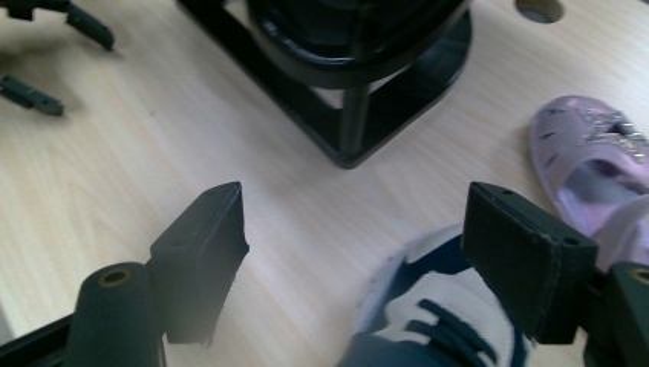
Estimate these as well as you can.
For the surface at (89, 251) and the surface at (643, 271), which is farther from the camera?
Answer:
the surface at (89, 251)
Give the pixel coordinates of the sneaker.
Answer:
(437, 314)
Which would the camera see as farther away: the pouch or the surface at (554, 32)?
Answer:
not in this picture
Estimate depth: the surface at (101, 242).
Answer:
about 23.3 centimetres
